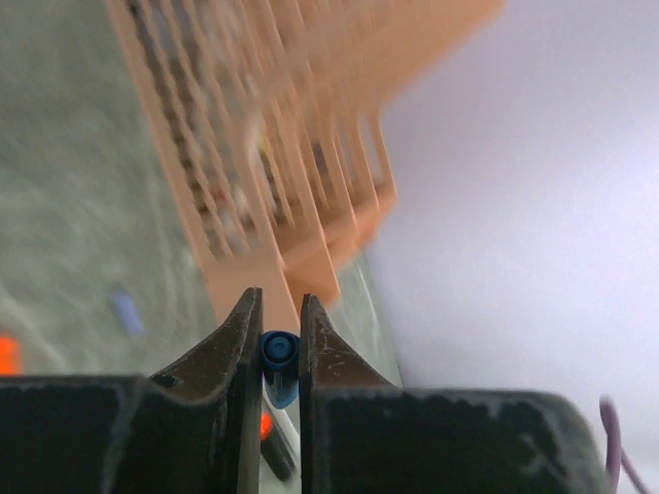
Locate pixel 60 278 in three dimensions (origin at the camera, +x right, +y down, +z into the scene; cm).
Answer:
(-17.9, 2.1, 28.5)

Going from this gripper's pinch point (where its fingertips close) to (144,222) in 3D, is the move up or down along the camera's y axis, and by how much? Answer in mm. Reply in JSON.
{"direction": "up", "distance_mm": 38}

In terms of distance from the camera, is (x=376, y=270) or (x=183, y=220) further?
(x=376, y=270)

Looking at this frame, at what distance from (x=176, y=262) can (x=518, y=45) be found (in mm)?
523

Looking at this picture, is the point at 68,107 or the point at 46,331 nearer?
the point at 46,331

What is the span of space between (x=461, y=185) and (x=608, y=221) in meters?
0.198

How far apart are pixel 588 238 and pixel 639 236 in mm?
59

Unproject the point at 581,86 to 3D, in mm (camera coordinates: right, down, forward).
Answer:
(322, -205, 584)

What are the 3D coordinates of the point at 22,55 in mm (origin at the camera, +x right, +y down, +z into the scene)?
(-206, -129, 285)

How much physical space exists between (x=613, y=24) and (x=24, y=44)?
62.3 cm

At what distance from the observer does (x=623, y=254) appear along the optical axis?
0.623m

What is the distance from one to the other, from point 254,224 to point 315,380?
0.291 m

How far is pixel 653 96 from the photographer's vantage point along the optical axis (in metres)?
0.557

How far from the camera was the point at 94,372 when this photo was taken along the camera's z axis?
0.970 ft

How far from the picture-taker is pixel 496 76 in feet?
2.036

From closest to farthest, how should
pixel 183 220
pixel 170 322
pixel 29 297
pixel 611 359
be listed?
pixel 29 297 < pixel 170 322 < pixel 183 220 < pixel 611 359

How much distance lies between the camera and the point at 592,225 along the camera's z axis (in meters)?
0.627

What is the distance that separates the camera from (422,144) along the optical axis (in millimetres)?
689

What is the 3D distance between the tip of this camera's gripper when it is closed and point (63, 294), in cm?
21.3

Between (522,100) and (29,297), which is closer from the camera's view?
(29,297)

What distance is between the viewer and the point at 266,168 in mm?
430

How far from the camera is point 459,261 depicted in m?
0.724

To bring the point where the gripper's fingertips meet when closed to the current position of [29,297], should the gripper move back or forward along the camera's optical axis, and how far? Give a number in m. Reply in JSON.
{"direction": "forward", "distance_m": 0.117}

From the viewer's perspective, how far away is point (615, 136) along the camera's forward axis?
58.5 cm

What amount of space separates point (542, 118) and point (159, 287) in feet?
1.768

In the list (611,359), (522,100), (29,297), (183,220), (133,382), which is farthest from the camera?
(611,359)

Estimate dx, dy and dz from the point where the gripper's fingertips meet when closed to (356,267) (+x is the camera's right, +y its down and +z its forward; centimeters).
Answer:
(5.5, 1.2, 53.8)
